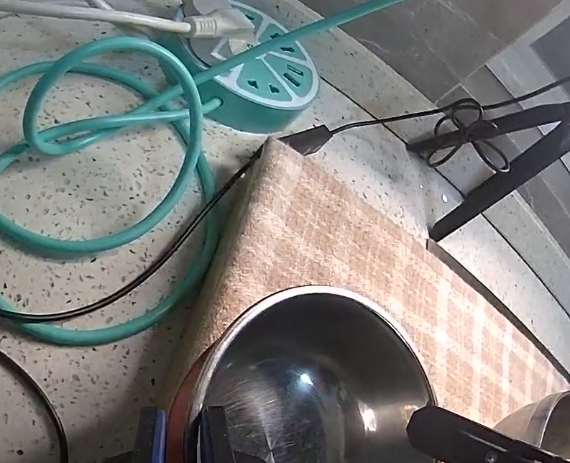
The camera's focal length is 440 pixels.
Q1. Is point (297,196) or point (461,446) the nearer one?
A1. point (461,446)

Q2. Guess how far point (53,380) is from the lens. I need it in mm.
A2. around 165 mm

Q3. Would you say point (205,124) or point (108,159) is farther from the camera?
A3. point (205,124)

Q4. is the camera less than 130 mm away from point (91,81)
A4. no

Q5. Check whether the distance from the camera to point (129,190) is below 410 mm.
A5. yes

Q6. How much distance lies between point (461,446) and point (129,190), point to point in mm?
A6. around 202 mm

